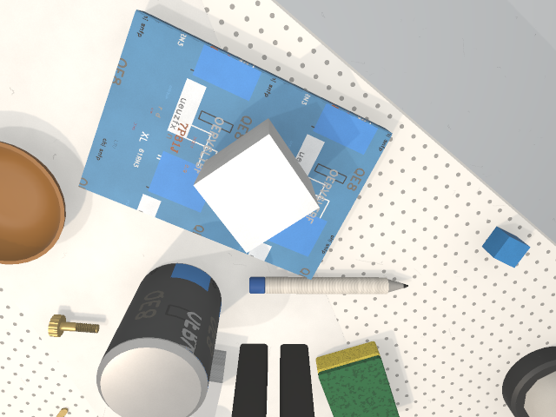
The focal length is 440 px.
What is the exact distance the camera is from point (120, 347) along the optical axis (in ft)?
0.928

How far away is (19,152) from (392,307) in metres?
0.331

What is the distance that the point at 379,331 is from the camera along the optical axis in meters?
0.414

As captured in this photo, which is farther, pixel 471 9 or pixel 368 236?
pixel 471 9

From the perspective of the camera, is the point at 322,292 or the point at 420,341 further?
the point at 420,341

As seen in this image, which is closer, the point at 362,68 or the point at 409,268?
the point at 409,268

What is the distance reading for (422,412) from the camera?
45.2 centimetres

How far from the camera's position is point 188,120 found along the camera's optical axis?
0.317m

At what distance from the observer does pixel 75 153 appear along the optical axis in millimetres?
345

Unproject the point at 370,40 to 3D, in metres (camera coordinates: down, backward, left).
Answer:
(-0.338, -0.886, -0.186)

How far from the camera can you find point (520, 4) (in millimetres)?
870

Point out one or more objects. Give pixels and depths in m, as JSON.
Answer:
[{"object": "bowl", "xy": [28, 207], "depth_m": 0.356}, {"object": "can", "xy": [163, 346], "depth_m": 0.282}, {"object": "cube", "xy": [256, 187], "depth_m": 0.276}, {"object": "book", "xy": [204, 113], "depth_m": 0.315}, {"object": "sponge", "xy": [356, 382], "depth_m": 0.401}, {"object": "marker", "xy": [324, 285], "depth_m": 0.379}]

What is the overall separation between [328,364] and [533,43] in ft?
2.736

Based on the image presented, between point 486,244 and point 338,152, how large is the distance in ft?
0.532

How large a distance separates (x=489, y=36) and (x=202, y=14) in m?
0.780

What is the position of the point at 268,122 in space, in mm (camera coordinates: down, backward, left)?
(-58, -301, 7)

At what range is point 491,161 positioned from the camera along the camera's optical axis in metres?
0.984

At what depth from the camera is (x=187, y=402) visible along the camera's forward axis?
11.70 inches
